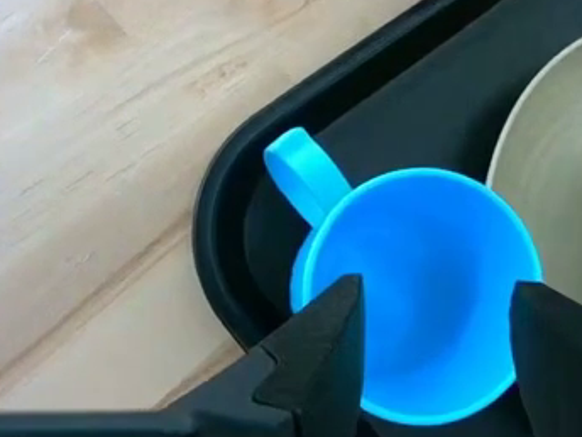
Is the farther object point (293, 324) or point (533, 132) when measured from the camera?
point (533, 132)

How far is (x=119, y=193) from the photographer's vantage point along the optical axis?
28.3cm

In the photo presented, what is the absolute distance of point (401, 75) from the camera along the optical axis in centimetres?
29.9

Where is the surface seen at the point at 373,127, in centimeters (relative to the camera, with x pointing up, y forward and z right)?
(4.9, 29.6, 4.5)

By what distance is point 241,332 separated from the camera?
0.26 meters

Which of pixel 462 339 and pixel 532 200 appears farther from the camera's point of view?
pixel 532 200

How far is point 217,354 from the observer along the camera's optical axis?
0.913 ft

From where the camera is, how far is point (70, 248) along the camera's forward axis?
27.8 cm

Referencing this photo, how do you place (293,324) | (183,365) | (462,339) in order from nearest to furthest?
(293,324)
(462,339)
(183,365)

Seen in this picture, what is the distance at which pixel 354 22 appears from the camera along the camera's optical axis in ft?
0.99

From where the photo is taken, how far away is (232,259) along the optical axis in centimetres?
27.4

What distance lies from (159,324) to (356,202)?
0.13 metres

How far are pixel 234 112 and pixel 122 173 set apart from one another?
6.2 centimetres

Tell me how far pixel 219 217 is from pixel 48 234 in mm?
79

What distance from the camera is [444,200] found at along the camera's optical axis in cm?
21.5

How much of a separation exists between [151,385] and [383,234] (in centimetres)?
13.0

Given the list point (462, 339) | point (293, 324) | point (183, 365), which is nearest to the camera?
point (293, 324)

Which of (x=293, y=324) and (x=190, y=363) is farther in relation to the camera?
(x=190, y=363)

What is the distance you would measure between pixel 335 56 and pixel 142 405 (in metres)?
0.19

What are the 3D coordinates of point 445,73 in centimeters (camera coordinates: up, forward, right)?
(8.3, 30.1, 8.8)

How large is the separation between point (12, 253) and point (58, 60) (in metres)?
0.09

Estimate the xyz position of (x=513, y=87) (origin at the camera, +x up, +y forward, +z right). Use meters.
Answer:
(0.077, 0.304, 0.130)

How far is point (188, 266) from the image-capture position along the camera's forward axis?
0.924 feet
